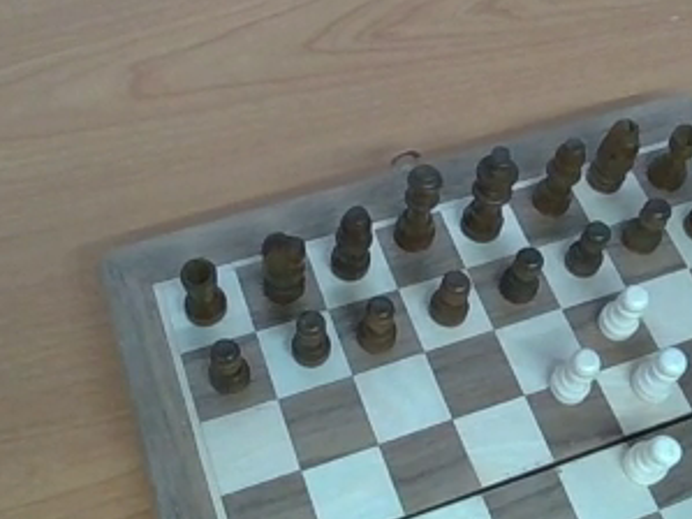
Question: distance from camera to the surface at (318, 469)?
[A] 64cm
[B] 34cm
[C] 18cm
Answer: [B] 34cm

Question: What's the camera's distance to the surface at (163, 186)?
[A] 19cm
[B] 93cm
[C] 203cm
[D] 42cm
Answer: [D] 42cm

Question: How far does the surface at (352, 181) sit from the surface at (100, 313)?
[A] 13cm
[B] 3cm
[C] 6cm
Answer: [A] 13cm

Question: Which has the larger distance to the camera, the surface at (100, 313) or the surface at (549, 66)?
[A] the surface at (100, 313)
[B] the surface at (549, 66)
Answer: [B] the surface at (549, 66)

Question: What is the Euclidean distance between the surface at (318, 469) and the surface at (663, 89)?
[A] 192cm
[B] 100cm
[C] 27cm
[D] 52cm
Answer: [C] 27cm

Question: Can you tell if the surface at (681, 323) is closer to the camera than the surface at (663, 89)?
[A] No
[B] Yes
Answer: [B] Yes

